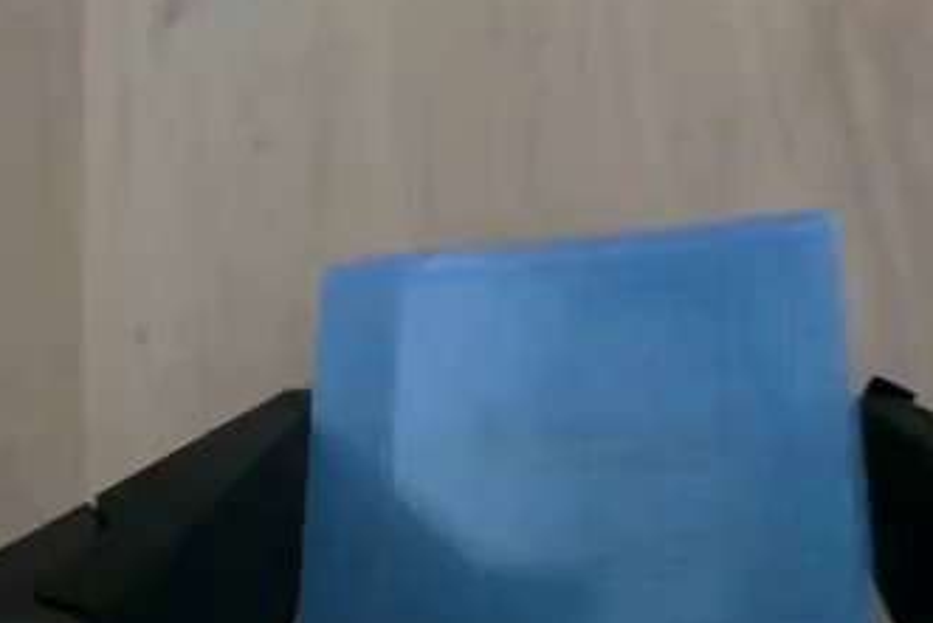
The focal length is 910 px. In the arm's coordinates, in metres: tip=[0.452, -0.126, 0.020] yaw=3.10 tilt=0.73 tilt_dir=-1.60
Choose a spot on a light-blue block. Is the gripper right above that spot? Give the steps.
Light-blue block: pixel (587, 522)
Where the gripper would land: (578, 425)
Offset right in the picture ≈ 0.000 m
Offset up in the picture ≈ -0.013 m
Picture right, in the arm's axes = (cos(yaw), sin(yaw)) = (cos(3.10), sin(3.10)) = (-0.999, 0.042)
Picture up, in the arm's axes = (-sin(yaw), cos(yaw)) = (-0.042, -0.999)
Move = offset right × picture right + offset up × picture up = 0.000 × (-0.999, 0.042) + (-0.013) × (-0.042, -0.999) = (0.001, 0.013) m
Target = tip + move = (0.452, -0.126) + (0.001, 0.013) = (0.453, -0.113) m
Length of the move = √(0.001² + 0.013²) = 0.013 m
Lined up (within 0.02 m)? 0.013 < 0.02, so yes
